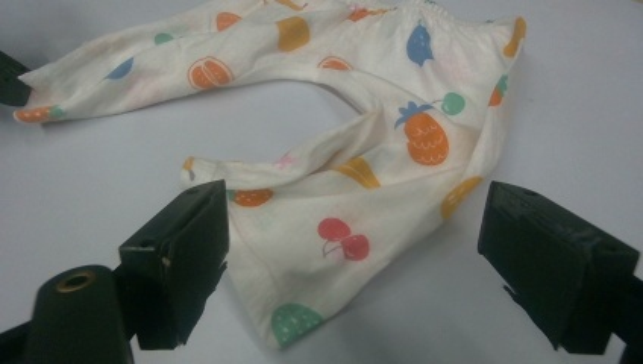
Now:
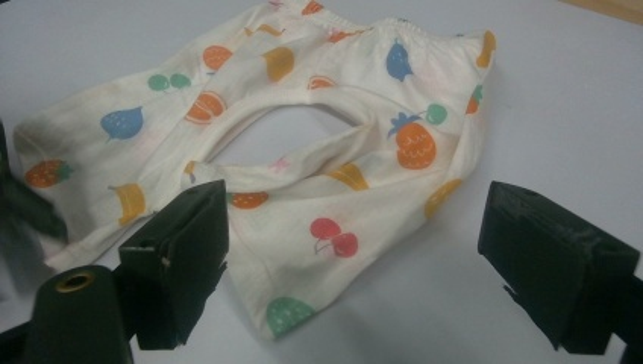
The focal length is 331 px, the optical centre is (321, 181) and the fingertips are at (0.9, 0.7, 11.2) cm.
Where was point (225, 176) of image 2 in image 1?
[226, 174]
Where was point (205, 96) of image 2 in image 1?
[211, 63]
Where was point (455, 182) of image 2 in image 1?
[474, 180]
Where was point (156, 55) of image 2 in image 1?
[167, 9]
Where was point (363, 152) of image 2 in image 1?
[371, 144]
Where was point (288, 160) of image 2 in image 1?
[294, 155]
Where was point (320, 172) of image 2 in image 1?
[328, 166]
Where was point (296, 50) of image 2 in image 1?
[312, 23]
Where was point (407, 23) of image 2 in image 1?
[433, 5]
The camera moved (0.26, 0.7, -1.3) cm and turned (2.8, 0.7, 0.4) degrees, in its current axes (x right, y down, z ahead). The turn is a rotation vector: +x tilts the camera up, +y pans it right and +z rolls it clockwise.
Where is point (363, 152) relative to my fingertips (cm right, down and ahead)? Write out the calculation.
In image 1: (371, 144)
Lens distortion: small
With the camera's turn undone = (371, 144) rotated by (-2.8, -0.7, -0.4) degrees = (366, 160)
Disparity in y = 160 - 152 = 8 px, too small to triangulate
Estimated depth ~ 19.4 cm
Right of the camera = (x - centre x) * depth / focal length = (363 - 321) * 19.4 / 331 = 2.5 cm
Down from the camera = (y - centre y) * depth / focal length = (152 - 181) * 19.4 / 331 = -1.7 cm
From the fingertips = (right, down, depth) - fingertips = (2.5, -1.7, 19.4) - (0.9, 0.7, 11.2) = (1.6, -2.4, 8.2) cm
Is that point where the fingertips would close? no
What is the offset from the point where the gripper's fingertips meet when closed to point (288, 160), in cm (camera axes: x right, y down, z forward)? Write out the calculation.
In image 1: (294, 155)
Lens distortion: small, but the shift is too small to rely on once the turn is undone
Estimated depth ~ 19.2 cm
Right of the camera = (x - centre x) * depth / focal length = (288 - 321) * 19.2 / 331 = -1.9 cm
Down from the camera = (y - centre y) * depth / focal length = (160 - 181) * 19.2 / 331 = -1.2 cm
From the fingertips = (right, down, depth) - fingertips = (-1.9, -1.2, 19.2) - (0.9, 0.7, 11.2) = (-2.8, -1.9, 8.0) cm
Is that point where the fingertips would close? no
